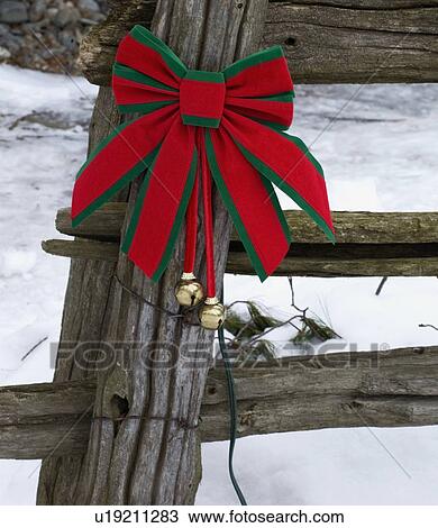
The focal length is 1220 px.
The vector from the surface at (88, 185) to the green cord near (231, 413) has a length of 0.4 metres.
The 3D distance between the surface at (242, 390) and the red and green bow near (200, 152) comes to 0.4 metres.
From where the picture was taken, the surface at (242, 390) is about 1.8 metres away.
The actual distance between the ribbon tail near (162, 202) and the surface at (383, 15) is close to 0.4 metres.
